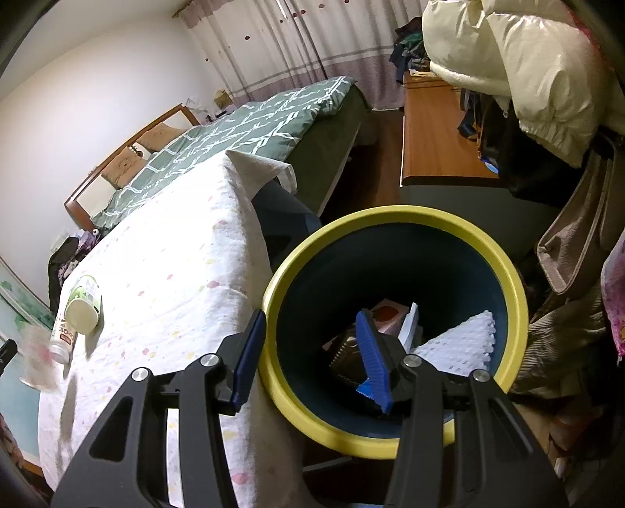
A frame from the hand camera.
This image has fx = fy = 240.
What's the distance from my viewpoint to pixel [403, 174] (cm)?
Around 50.0cm.
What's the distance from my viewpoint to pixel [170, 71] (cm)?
Around 205.0cm.
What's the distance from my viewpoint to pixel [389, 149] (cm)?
Around 174.6cm.
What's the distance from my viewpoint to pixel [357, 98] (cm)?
Around 160.9cm.
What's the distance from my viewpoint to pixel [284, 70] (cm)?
Around 229.8cm.
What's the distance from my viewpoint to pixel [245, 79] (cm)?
Around 248.8cm.
